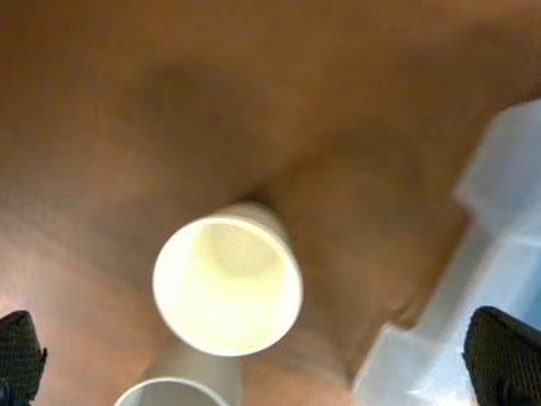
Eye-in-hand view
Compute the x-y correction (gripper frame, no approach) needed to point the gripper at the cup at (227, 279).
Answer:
You'd move 0.022 m left and 0.131 m down.
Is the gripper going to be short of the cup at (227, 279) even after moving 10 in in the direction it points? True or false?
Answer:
False
